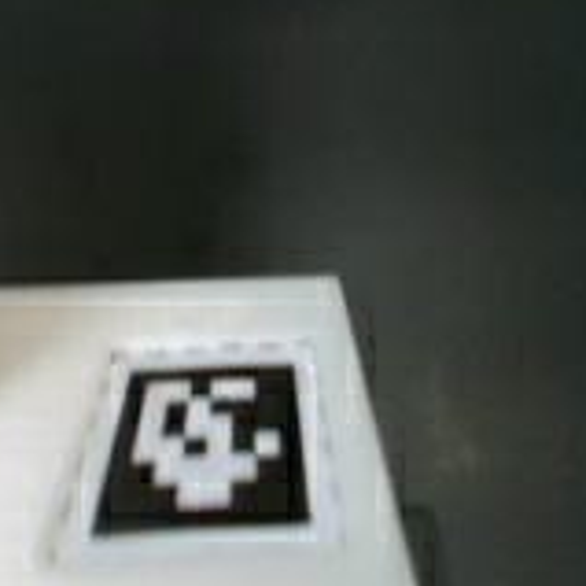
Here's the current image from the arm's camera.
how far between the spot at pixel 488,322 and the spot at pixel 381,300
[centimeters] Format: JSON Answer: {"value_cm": 2.7}
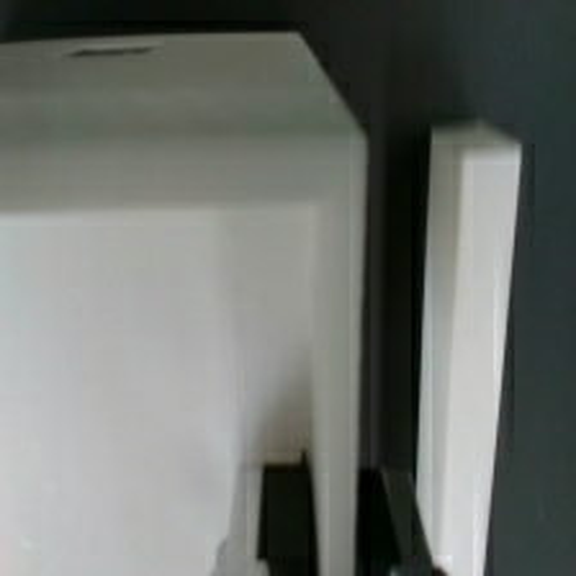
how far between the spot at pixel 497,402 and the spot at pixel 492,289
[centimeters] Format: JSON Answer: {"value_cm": 2.9}
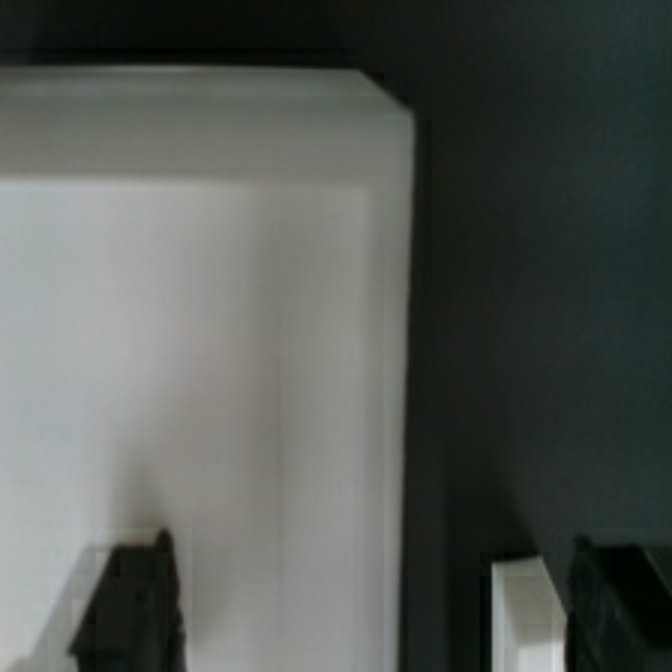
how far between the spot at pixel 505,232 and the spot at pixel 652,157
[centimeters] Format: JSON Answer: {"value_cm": 5.4}
